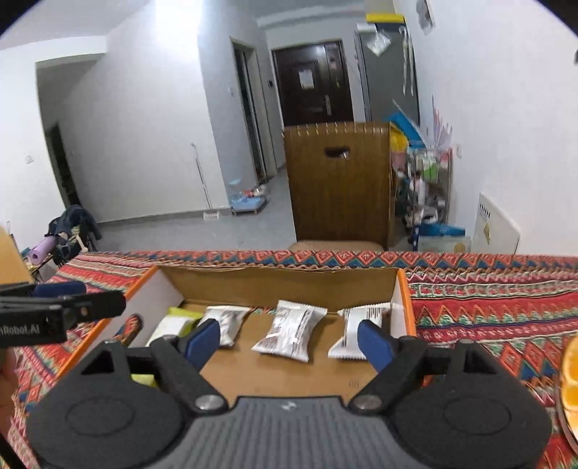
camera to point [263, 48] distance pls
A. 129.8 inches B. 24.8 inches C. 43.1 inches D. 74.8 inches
A
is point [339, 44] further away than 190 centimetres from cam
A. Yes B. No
A
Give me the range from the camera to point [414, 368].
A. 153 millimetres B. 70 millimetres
B
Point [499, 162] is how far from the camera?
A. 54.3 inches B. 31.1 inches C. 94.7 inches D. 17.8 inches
B
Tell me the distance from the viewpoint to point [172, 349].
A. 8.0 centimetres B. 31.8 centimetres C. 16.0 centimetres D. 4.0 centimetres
A
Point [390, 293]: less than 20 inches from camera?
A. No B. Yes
B
